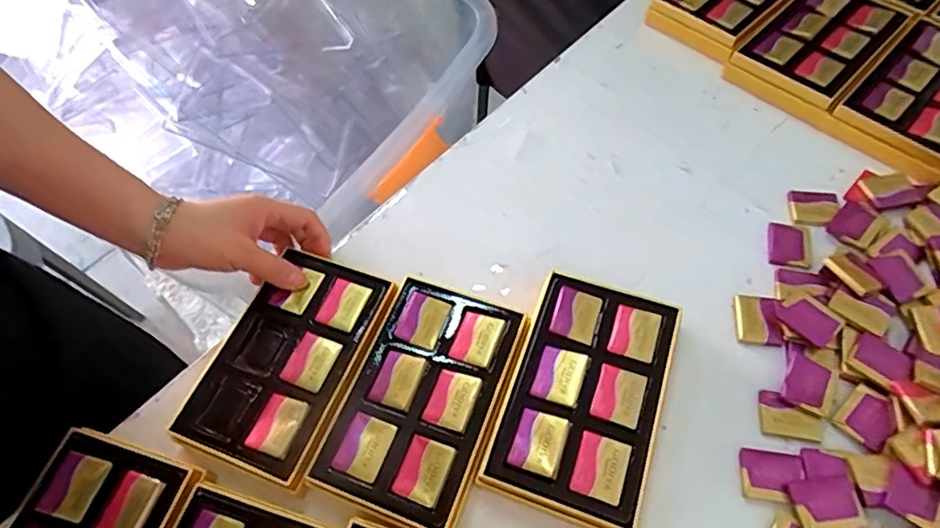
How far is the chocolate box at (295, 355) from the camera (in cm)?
42.8
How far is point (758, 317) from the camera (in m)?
0.435
